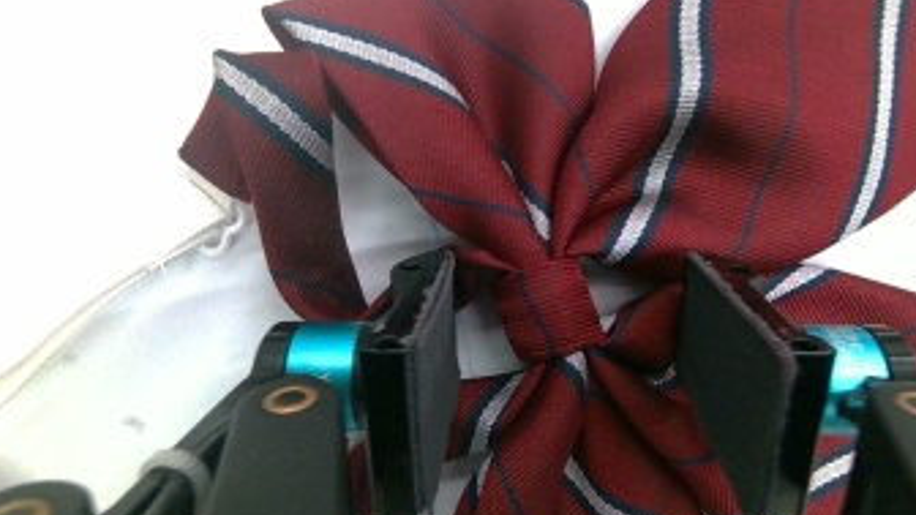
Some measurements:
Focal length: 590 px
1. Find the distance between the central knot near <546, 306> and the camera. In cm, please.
The central knot near <546, 306> sits about 9.7 cm away.
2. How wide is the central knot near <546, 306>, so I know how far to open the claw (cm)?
Looks like 1.5 cm.
